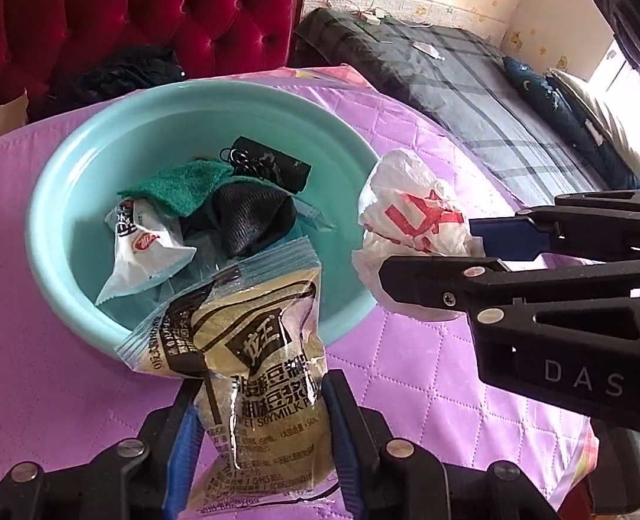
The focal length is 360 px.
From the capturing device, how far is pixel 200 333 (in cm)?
10.2

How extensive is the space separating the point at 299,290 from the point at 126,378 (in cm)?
19.9

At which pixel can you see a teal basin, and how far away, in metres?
[56, 209], 0.209 metres

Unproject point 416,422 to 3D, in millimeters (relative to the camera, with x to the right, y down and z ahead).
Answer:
(85, 133, 275)

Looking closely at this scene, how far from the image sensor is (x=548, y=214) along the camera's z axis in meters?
0.133

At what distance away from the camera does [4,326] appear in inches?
8.60

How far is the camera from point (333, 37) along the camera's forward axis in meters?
1.154

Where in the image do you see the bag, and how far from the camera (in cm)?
(411, 220), 12.2 cm

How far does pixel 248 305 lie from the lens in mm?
110

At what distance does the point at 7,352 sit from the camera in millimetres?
209

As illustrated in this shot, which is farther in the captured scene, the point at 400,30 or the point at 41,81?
the point at 400,30

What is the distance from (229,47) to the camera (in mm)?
1011

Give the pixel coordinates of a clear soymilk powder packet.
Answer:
(263, 351)

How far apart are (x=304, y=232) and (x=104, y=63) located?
2.907ft

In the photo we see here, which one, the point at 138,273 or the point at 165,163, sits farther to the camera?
the point at 165,163

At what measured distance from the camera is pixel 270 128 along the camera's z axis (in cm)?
32.5

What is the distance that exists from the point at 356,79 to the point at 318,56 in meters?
0.820

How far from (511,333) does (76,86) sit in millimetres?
1020

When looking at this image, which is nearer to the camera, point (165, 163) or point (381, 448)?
point (381, 448)

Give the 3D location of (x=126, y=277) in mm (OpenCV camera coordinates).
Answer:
(-117, 10, 198)
